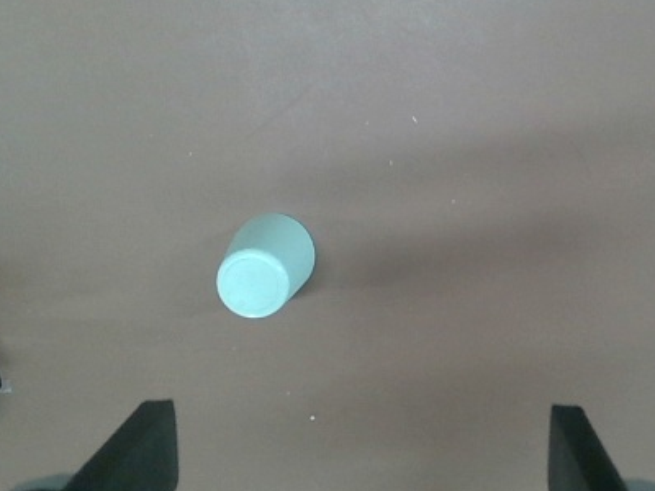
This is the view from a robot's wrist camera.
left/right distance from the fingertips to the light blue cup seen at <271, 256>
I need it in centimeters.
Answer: left 9.4
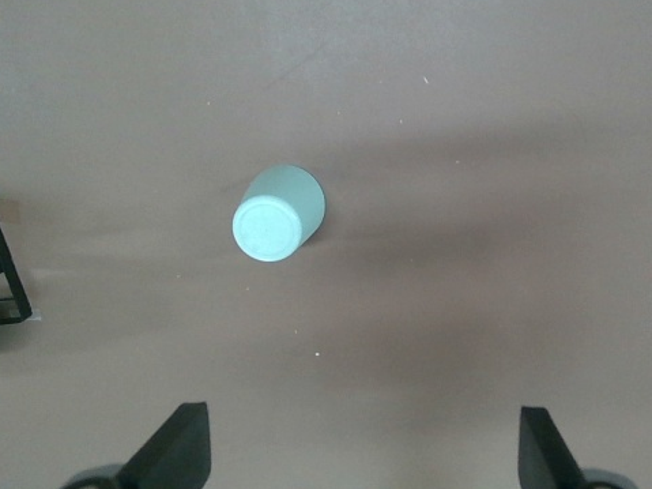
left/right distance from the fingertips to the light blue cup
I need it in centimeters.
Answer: left 8.4
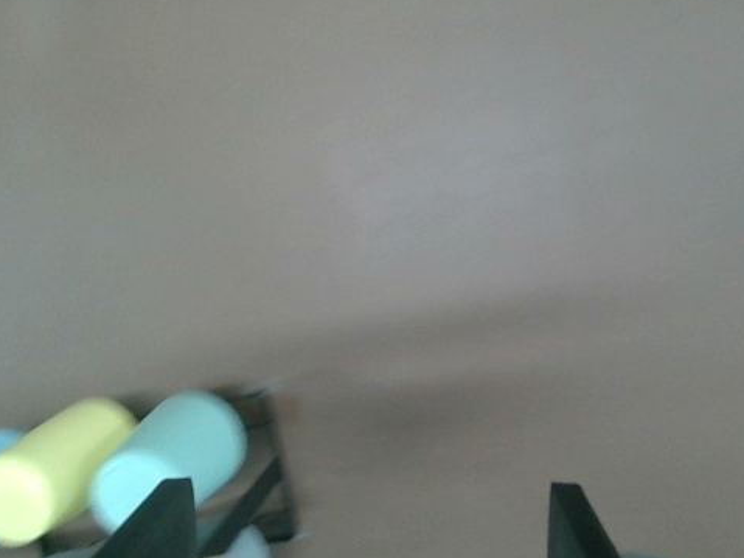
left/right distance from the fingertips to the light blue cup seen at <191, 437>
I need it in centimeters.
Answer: left 14.0
